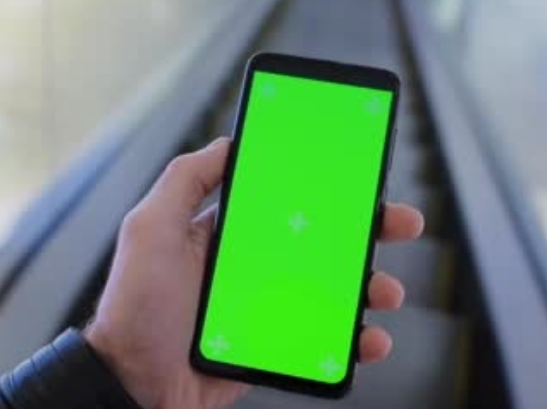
Judging by the image, how wide do you think the smartphone is? [millimetres]
Answer: 75
Tell me how far into the scene the smartphone sits, measured from the camera. [millimetres]
Answer: 373
The smartphone, length end to end? [millimetres]
Answer: 160
